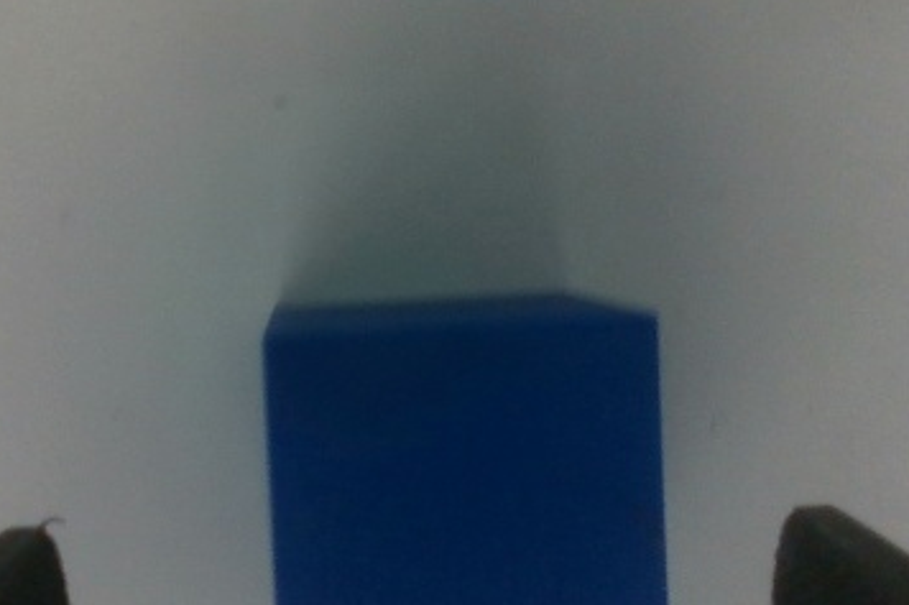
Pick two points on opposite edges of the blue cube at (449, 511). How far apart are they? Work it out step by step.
True size ~ 5.0 cm
Edge pixels: (274, 520), (659, 502)
Size in pixels = sqrt((659 - 274)**2 + (520 - 502)**2) = 385 px
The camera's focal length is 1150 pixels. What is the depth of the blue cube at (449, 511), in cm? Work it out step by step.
Depth = focal length * true size / size in pixels = 1150 * 5.0 / 385 = 14.9 cm
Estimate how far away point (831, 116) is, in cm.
19.9
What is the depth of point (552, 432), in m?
0.15
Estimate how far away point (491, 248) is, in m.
0.20
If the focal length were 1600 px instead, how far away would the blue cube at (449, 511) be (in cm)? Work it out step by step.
Depth = focal length * true size / size in pixels = 1600 * 5.0 / 385 = 20.8 cm
